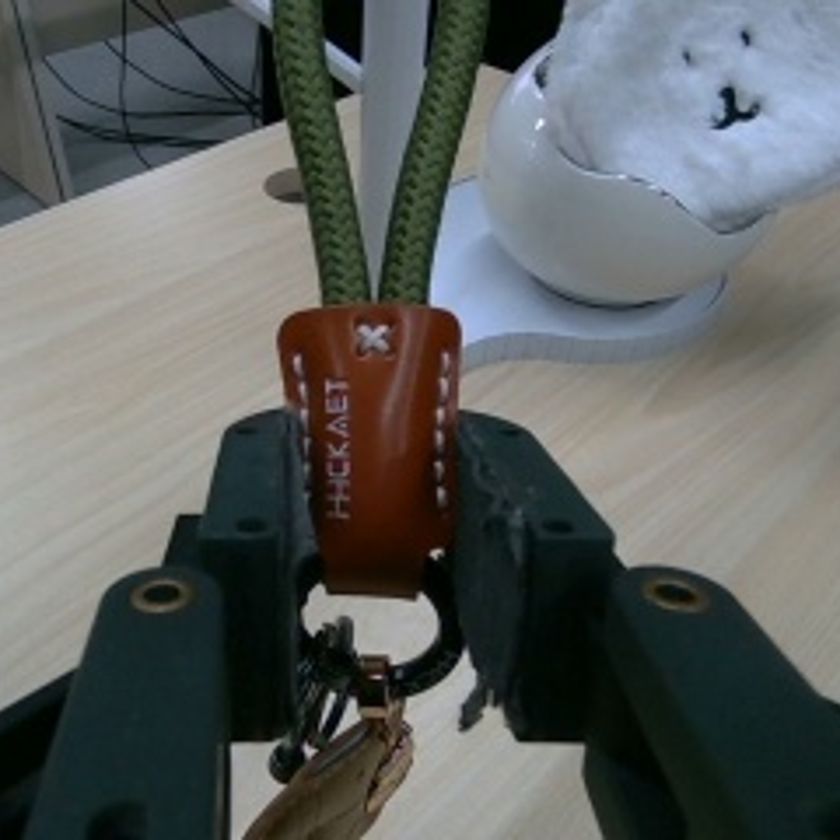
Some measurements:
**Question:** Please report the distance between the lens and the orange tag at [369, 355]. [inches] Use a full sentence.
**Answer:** From where the picture was taken, the orange tag at [369, 355] is about 3.7 in away.

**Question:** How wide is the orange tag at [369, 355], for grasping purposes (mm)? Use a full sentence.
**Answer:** From the image, the width of the orange tag at [369, 355] is estimated at 19 mm.

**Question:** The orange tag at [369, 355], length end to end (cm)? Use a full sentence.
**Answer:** End to end, the orange tag at [369, 355] spans about 3.6 cm.

